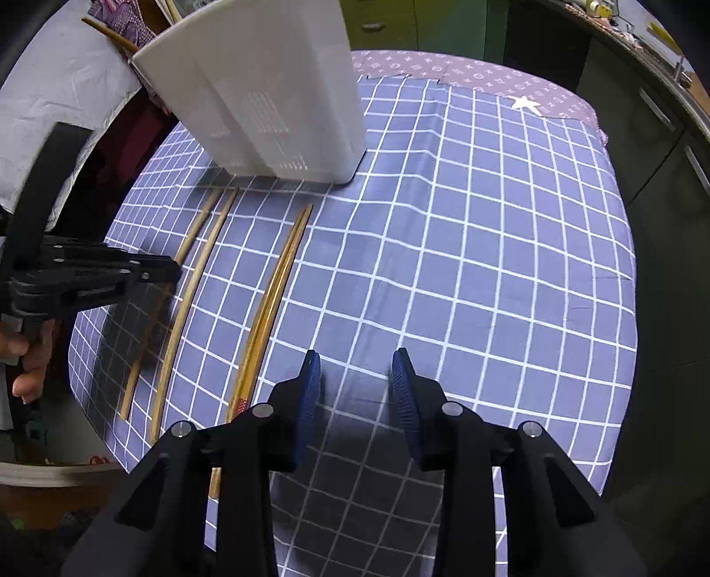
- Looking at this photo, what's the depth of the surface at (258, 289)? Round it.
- 18 centimetres
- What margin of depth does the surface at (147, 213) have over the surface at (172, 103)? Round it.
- 12 centimetres
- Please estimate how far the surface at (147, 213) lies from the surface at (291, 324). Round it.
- 25 centimetres
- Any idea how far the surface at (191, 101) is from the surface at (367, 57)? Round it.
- 27 centimetres
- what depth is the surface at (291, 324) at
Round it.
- 17 centimetres
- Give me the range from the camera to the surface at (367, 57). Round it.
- 27 centimetres
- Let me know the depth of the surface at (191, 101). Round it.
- 13 centimetres
